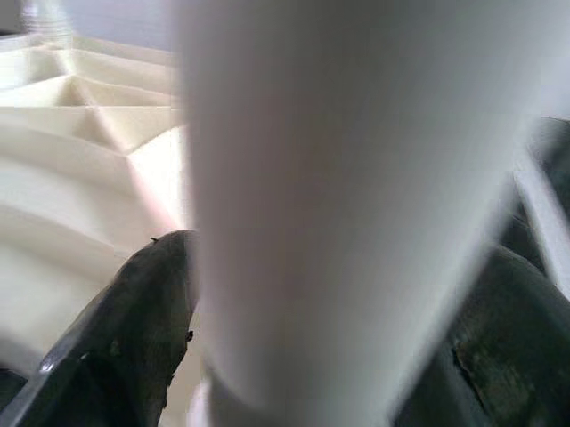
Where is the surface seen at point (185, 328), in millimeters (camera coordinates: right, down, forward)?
(-22, 26, 79)

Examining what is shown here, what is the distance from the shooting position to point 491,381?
70 millimetres

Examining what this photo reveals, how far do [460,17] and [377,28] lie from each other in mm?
10

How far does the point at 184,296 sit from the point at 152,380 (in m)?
0.02

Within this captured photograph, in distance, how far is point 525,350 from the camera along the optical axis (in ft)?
0.21

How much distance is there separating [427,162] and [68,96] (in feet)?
1.12

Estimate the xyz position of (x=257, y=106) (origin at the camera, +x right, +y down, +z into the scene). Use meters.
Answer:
(-0.004, -0.014, 0.050)

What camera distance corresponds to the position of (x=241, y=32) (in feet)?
0.15

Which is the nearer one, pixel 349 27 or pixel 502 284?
pixel 349 27

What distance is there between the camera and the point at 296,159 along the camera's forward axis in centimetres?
5.0

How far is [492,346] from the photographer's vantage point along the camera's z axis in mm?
70

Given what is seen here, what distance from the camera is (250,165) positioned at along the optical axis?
0.177 feet

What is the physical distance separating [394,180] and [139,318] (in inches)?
1.91

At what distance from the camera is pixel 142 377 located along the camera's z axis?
0.210 ft

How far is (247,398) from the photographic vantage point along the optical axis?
0.07 meters

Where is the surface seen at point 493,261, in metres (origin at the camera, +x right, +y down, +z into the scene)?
(0.042, 0.010, 0.072)

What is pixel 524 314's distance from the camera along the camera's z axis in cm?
6.4

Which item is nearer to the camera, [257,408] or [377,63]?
[377,63]

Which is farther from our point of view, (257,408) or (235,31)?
(257,408)
